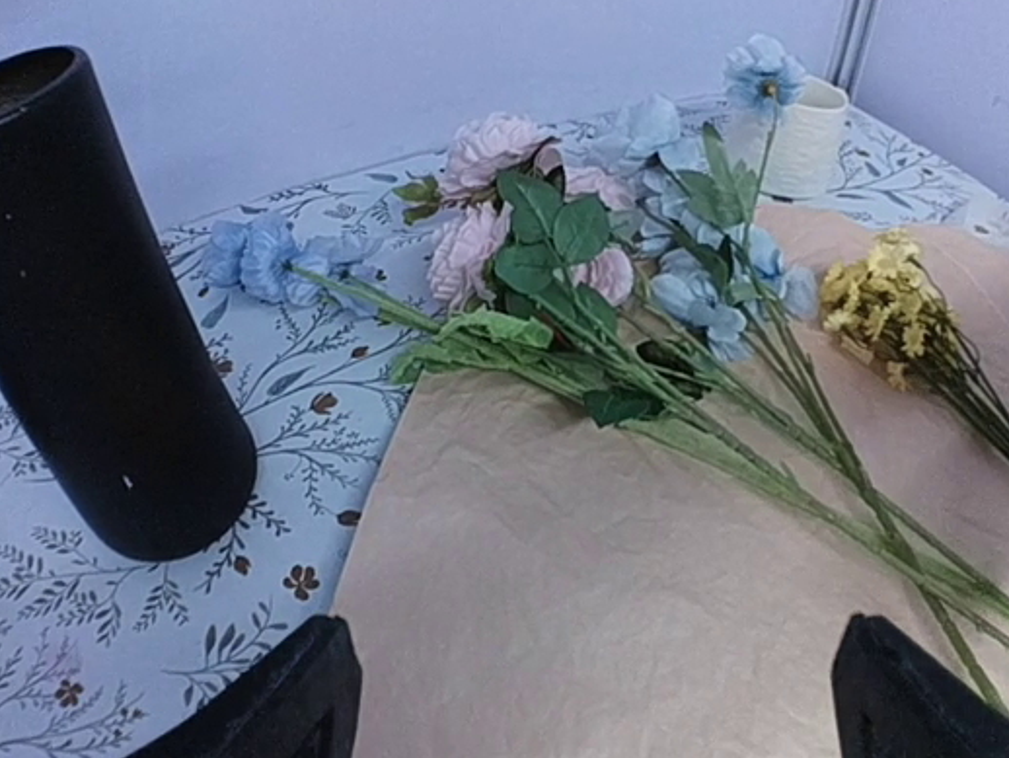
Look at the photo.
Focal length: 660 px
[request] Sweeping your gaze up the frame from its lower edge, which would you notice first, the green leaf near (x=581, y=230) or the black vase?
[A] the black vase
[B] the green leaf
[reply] [A] the black vase
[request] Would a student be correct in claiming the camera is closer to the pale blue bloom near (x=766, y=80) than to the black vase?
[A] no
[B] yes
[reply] [A] no
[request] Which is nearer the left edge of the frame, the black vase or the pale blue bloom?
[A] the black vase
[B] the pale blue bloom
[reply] [A] the black vase
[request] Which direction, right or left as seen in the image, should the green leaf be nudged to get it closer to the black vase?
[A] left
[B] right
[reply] [A] left
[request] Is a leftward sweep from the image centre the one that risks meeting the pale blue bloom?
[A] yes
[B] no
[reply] [B] no
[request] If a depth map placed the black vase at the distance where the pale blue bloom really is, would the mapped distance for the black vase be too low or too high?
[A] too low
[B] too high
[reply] [B] too high
